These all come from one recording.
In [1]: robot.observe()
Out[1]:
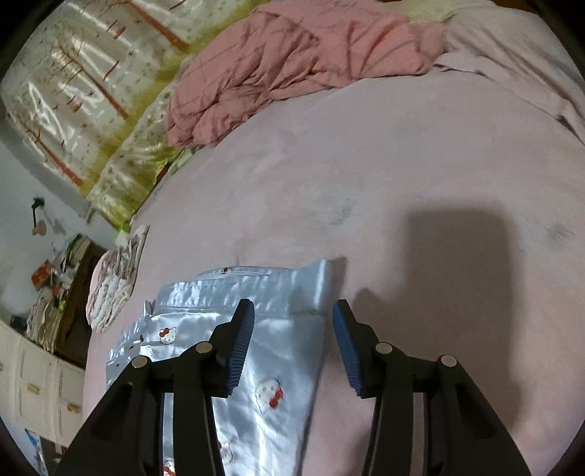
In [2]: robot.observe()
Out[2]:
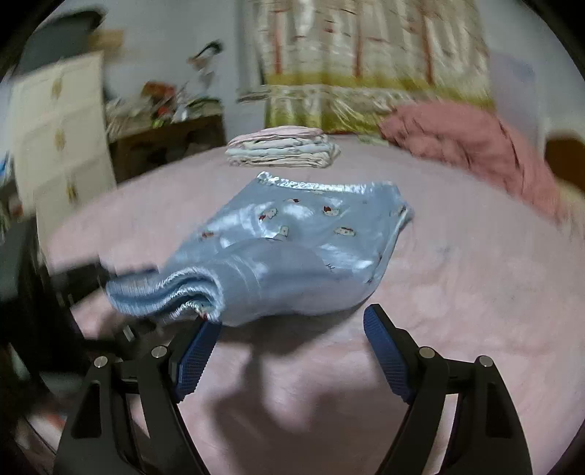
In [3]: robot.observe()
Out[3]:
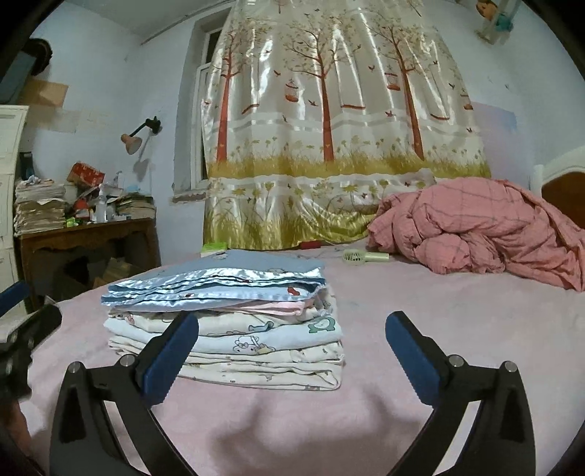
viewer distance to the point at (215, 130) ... 37.4 inches
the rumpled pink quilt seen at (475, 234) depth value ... 20.7 inches
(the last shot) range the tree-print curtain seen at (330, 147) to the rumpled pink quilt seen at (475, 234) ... 28.0 inches
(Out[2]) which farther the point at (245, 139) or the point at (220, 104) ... the point at (220, 104)
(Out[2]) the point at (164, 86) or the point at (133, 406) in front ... the point at (133, 406)
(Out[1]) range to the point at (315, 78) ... 14.3 inches
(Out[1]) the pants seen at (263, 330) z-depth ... 6.5 inches
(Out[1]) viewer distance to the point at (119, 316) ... 18.6 inches
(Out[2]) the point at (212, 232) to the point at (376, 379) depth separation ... 6.3 inches
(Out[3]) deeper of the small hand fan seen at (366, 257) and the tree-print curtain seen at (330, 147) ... the tree-print curtain
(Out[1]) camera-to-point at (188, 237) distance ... 15.0 inches
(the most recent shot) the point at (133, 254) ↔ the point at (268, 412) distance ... 57.6 inches
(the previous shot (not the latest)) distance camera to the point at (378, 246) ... 9.9 inches
